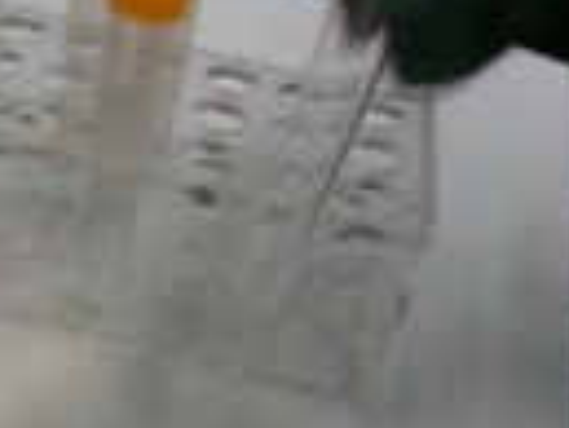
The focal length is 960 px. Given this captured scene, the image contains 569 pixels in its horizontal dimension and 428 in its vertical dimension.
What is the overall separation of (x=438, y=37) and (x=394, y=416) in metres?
0.163

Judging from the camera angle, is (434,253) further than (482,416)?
Yes

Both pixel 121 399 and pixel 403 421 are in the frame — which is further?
pixel 403 421

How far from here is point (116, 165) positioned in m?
0.263

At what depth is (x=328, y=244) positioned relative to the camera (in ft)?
0.884

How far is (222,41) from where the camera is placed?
48.0 cm

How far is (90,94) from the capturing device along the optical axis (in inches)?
11.33

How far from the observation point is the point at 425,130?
0.305m

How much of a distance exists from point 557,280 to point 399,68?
228 mm

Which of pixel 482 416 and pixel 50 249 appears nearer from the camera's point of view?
pixel 50 249

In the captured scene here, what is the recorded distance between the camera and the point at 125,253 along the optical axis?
281 mm

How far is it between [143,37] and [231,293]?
82 millimetres

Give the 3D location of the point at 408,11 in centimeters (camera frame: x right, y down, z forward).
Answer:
(2.1, -3.5, 17.2)

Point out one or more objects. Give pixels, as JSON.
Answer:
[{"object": "transparent plastic rack", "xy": [169, 214]}]

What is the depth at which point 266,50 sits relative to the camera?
484mm

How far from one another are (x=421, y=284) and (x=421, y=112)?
7.6 centimetres

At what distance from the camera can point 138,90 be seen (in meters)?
0.255

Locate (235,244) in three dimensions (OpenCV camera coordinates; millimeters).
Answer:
(-14, 9, 274)
